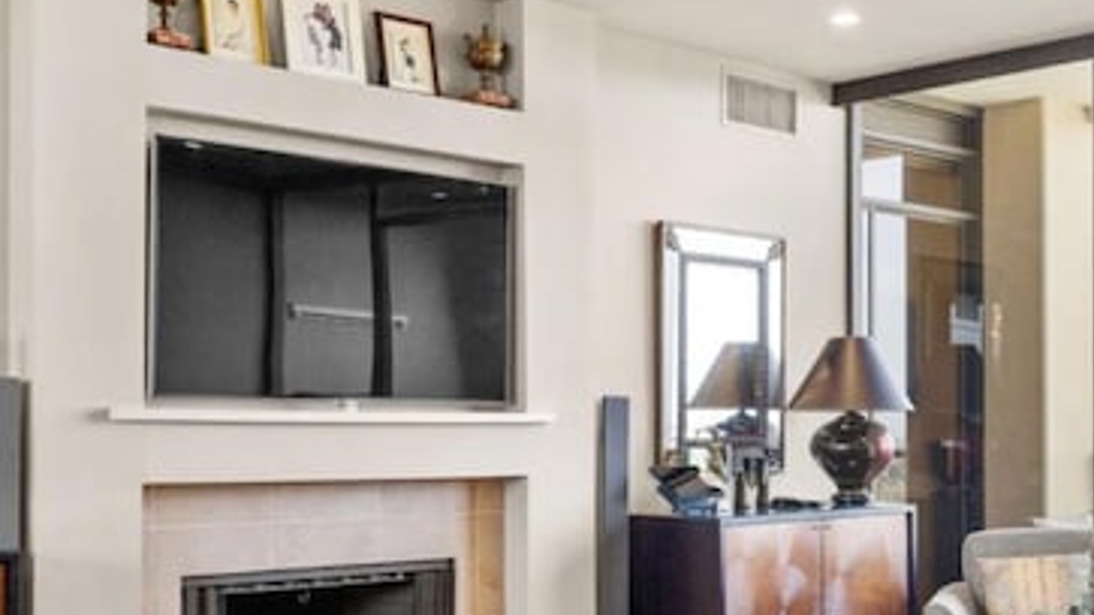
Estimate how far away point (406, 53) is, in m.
5.400
